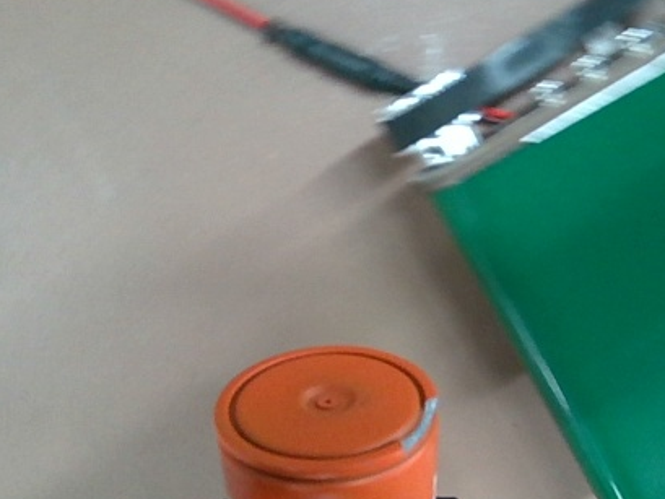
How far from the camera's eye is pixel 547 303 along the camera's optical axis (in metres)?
0.188

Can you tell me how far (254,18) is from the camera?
0.234 meters

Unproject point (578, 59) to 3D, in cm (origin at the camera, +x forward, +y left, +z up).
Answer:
(18.5, -7.3, 5.6)

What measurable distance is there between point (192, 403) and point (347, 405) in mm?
154

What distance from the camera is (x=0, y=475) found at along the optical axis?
0.270m

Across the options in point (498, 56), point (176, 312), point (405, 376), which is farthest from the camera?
point (176, 312)

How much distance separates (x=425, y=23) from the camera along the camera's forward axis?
236 millimetres

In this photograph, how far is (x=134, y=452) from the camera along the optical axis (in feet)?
0.883

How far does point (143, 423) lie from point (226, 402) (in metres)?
0.154

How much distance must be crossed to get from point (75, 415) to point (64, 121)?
0.119m

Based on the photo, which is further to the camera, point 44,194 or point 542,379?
point 44,194

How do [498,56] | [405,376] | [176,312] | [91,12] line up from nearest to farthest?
[405,376], [498,56], [91,12], [176,312]

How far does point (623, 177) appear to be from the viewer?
0.179 meters

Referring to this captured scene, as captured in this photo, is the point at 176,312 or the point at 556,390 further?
the point at 176,312

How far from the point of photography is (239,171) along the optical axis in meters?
0.247

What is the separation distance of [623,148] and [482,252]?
0.164 ft

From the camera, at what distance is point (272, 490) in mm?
112

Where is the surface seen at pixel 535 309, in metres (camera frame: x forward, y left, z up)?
(0.188, -0.062, -0.019)

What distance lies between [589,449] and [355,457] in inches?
4.77

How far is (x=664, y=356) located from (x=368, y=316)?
0.113 meters

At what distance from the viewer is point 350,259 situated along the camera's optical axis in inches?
9.99

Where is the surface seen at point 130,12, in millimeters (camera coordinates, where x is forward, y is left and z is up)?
(235, 71, 84)
